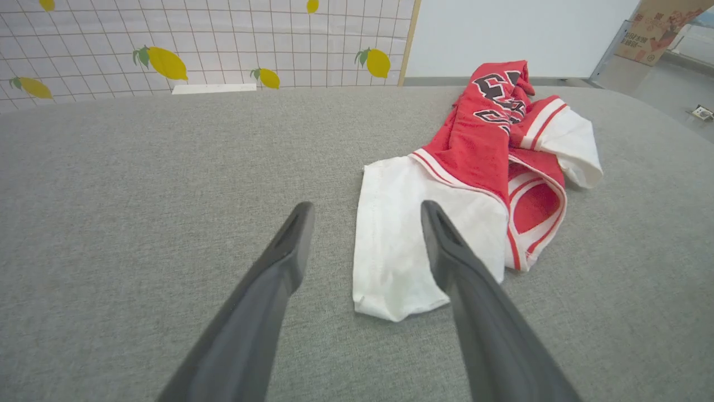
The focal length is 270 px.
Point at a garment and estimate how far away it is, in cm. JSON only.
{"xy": [482, 196], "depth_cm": 19.1}
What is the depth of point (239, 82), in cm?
74.0
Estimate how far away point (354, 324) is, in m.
0.15
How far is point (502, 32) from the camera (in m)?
1.00
